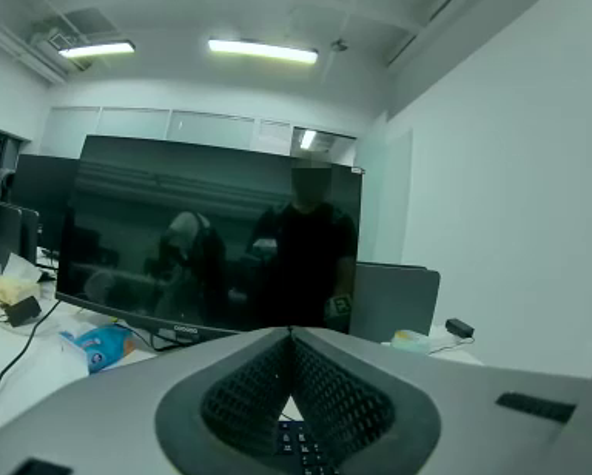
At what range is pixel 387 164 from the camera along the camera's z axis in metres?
2.94

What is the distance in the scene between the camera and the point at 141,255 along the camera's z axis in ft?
1.39

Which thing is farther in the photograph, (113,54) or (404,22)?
(113,54)

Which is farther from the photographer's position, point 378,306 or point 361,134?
point 361,134

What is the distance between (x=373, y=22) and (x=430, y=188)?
267.3 centimetres

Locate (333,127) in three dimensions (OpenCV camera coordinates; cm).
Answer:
(59.5, -170.7, 336.1)

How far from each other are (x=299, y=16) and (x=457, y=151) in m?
2.85

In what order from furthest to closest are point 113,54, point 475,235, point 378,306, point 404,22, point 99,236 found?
point 113,54 → point 404,22 → point 475,235 → point 378,306 → point 99,236

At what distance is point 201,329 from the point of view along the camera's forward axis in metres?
0.44

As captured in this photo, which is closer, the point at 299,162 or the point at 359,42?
the point at 299,162

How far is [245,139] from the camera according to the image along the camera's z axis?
321.7cm

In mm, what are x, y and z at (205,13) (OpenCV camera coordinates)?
(-1327, -3275, 2407)

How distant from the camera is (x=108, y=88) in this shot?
9.473ft

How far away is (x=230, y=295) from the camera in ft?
1.48

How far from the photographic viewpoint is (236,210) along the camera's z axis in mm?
453

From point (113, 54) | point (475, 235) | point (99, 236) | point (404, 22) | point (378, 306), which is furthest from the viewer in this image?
point (113, 54)

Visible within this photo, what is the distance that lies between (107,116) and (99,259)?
426.9 centimetres

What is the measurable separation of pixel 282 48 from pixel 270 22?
108.2 centimetres

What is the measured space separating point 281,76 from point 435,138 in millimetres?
2549

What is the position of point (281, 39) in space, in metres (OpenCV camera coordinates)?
(-0.223, -3.153, 2.973)

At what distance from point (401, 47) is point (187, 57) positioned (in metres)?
3.50

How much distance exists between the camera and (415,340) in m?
0.47

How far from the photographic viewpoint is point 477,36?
1.60m
